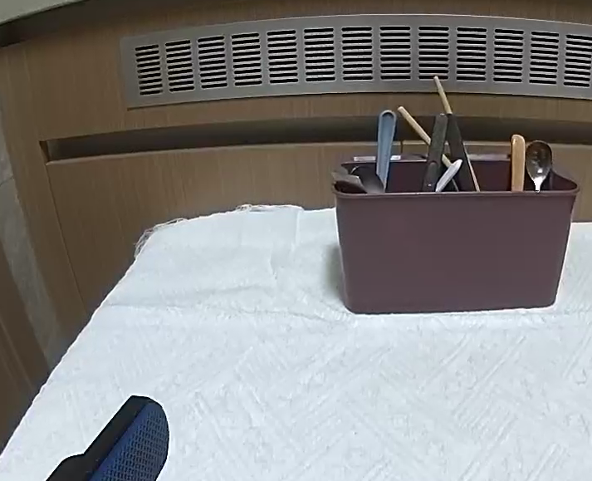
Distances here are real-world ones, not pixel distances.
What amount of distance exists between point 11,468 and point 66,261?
41.7cm

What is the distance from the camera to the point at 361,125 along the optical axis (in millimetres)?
519

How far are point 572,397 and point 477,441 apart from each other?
78 millimetres

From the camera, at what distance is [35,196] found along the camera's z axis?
623 mm

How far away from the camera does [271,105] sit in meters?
0.518

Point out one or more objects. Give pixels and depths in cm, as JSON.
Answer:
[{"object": "white towel", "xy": [379, 436], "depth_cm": 29.0}, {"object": "metal spoon", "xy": [537, 165], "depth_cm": 40.0}, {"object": "grey vent grille", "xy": [394, 61], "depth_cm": 47.7}, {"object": "utensils", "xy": [437, 162], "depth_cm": 41.2}, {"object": "maroon plastic holder", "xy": [452, 247], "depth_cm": 37.0}]

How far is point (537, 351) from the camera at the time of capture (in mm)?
338

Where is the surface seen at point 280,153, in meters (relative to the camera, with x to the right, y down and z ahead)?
(-0.018, -0.093, 0.545)

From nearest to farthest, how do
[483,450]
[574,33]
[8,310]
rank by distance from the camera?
[483,450] → [574,33] → [8,310]

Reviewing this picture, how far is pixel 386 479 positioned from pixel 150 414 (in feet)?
0.646

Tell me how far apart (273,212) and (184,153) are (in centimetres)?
12.2

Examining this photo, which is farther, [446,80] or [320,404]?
[446,80]

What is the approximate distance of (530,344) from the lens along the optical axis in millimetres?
347

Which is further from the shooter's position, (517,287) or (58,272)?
(58,272)

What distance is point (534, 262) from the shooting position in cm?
36.8

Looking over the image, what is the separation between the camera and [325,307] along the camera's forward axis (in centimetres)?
41.9

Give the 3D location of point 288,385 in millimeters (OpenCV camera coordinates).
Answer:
(-7, 98, 340)

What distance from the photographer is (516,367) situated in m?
0.326
